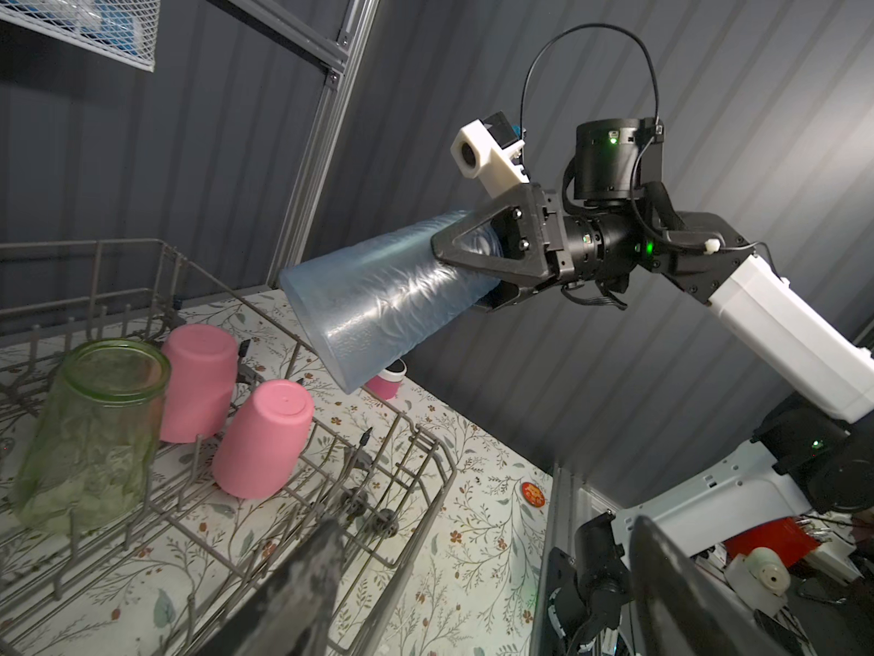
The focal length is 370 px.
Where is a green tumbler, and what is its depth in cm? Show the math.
Location: (86, 463)
Endpoints: (61, 532), (135, 341)
Apparent span = sqrt((135 - 61)^2 + (532 - 341)^2) = 205 px
Actual span ≈ 16.0 cm
Depth = focal length * actual span / apparent span = 370 * 16.0 / 205 = 28.9 cm
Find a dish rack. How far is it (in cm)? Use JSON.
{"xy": [381, 531], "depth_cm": 45.9}
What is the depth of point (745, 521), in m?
0.386
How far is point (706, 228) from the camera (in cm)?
30.5
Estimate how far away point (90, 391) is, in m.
0.256
